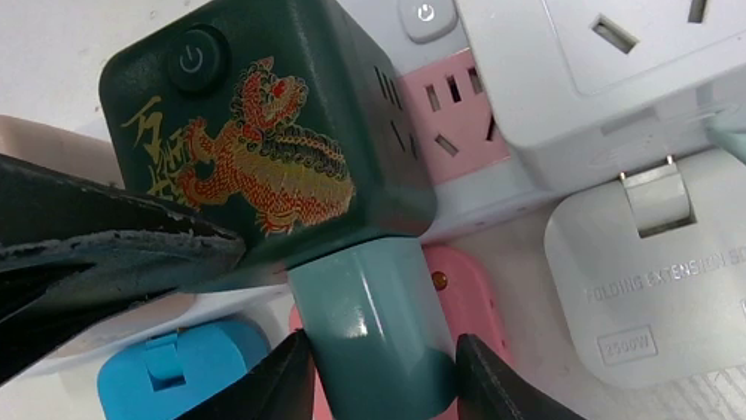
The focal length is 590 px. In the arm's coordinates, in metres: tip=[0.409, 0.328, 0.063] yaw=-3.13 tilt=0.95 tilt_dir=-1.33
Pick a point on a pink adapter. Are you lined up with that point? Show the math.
Pink adapter: pixel (460, 282)
Where the gripper would land if lowered straight down: (386, 347)
Gap right in the picture ≈ 0.014 m
Gap up in the picture ≈ 0.018 m
Picture right, in the arm's axes = (cos(yaw), sin(yaw)) = (cos(-3.13), sin(-3.13)) = (-1.000, -0.012)
Picture up, in the arm's axes = (-sin(yaw), cos(yaw)) = (0.012, -1.000)
Move = gap right × picture right + gap up × picture up = 0.014 × (-1.000, -0.012) + 0.018 × (0.012, -1.000) = (-0.014, -0.018) m
New position = tip + move = (0.409, 0.328) + (-0.014, -0.018) = (0.395, 0.310) m
Length of the move = √((-0.014)² + (-0.018)²) = 0.023 m
Lined up (within 0.02 m)? 0.023 ≥ 0.02, so no
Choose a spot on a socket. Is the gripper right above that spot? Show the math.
Socket: pixel (444, 96)
Where the gripper would land if lowered straight down: (386, 347)
Gap right in the picture ≈ 0.012 m
Gap up in the picture ≈ 0.069 m
Picture right, in the arm's axes = (cos(yaw), sin(yaw)) = (cos(-3.13), sin(-3.13)) = (-1.000, -0.012)
Picture up, in the arm's axes = (-sin(yaw), cos(yaw)) = (0.012, -1.000)
Move = gap right × picture right + gap up × picture up = 0.012 × (-1.000, -0.012) + 0.069 × (0.012, -1.000) = (-0.011, -0.069) m
New position = tip + move = (0.409, 0.328) + (-0.011, -0.069) = (0.398, 0.259) m
Length of the move = √((-0.011)² + (-0.069)²) = 0.070 m
Lined up (within 0.02 m)? 0.070 ≥ 0.02, so no
